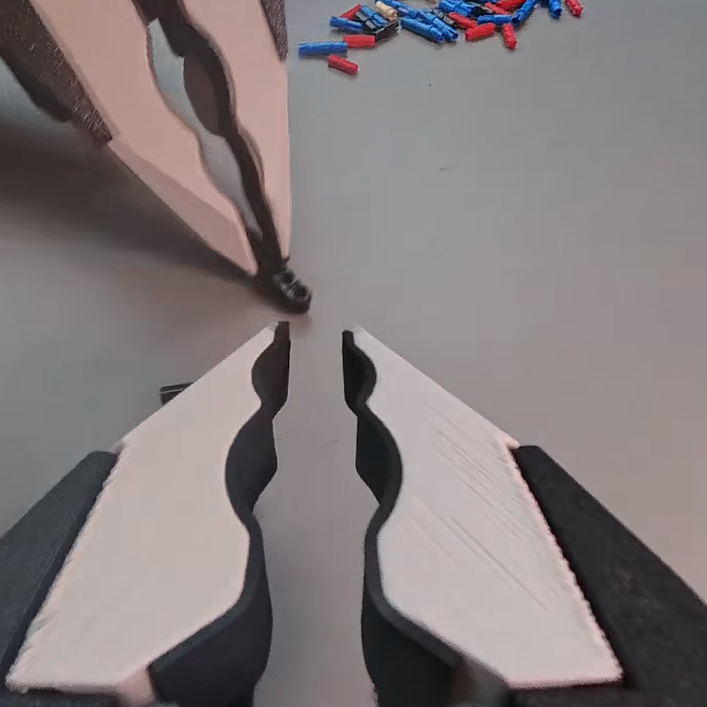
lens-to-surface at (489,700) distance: 6.2 centimetres.
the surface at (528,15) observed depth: 32.2 centimetres.
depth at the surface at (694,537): 18.4 centimetres.
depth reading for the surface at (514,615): 6.9 centimetres.
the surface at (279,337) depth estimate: 12.8 centimetres.
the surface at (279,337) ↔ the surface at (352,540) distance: 7.9 centimetres.
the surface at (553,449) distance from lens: 19.7 centimetres.
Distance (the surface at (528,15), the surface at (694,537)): 26.4 centimetres.
